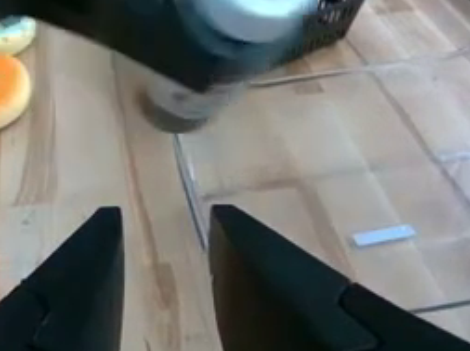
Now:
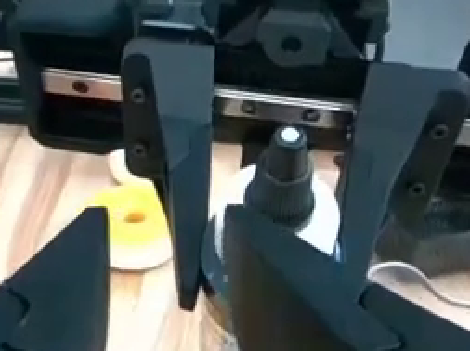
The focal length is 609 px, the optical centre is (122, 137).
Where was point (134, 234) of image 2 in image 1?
out of view
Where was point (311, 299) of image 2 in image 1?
on the gripper
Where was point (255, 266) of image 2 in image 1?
on the gripper
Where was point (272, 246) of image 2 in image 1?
on the gripper
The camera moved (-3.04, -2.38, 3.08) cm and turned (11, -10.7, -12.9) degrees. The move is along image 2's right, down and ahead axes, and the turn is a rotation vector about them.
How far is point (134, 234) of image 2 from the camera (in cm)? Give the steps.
In image 1: out of view, so can't triangulate
Depth by eye ≈ 45.7 cm
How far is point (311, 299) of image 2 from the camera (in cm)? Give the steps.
In image 1: it moves with the camera, so can't triangulate
Depth by eye ≈ 7.0 cm
